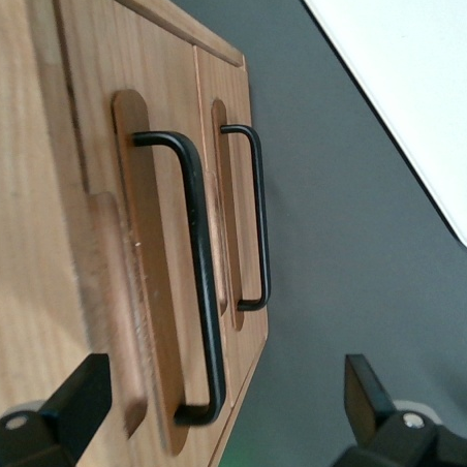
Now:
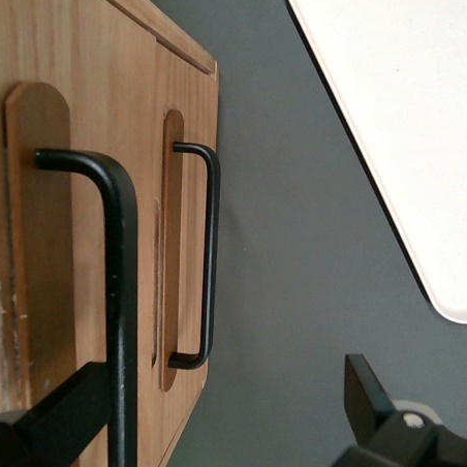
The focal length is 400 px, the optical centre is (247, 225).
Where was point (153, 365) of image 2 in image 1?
[225, 308]
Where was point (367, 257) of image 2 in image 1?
[396, 207]
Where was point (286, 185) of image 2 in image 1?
[317, 153]
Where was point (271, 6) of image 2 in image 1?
[284, 0]
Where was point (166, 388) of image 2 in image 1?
[238, 329]
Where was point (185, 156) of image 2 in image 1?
[230, 136]
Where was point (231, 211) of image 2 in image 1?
[272, 182]
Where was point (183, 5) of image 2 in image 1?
[209, 11]
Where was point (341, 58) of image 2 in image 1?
[351, 34]
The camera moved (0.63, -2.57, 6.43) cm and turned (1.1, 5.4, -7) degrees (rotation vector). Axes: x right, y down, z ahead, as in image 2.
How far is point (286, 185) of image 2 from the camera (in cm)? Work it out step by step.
Same point in image 1: (317, 153)
Lens distortion: small
Corrected for the turn = (317, 153) rotated by (-1.1, -5.4, 7) degrees = (286, 168)
Disparity in y = 168 - 185 = -17 px
Pixels from centre = 168 - 225 = -57 px
Depth = (focal length * move down - pixels from centre * move ahead) / disparity = (400 * (-2.57) - (-57) * 6.43) / (-17) = (-1028 - (-366.51)) / (-17) = -661.49 / (-17) = 38.9 cm
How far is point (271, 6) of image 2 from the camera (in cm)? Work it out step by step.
Same point in image 1: (284, 0)
Lens distortion: small
Corrected for the turn = (284, 0) rotated by (-1.1, -5.4, 7) degrees = (272, 15)
Disparity in y = 15 - 6 = 9 px, too small to triangulate
Depth by eye: about 36.9 cm
